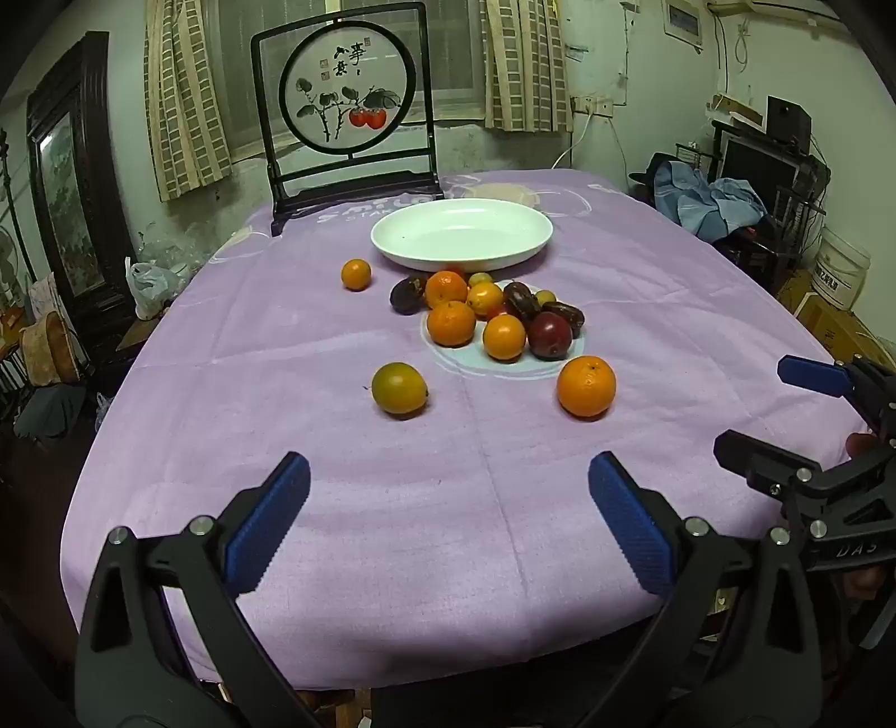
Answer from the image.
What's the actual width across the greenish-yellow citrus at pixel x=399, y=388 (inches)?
Approx. 1.7 inches.
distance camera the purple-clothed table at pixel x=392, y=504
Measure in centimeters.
Approx. 19.7 centimeters.
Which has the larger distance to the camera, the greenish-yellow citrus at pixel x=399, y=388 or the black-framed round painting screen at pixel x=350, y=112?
The black-framed round painting screen.
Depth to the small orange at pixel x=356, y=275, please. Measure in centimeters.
Approx. 38.8 centimeters.
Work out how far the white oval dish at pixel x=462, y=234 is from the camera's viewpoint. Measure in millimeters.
Approx. 502 millimeters.
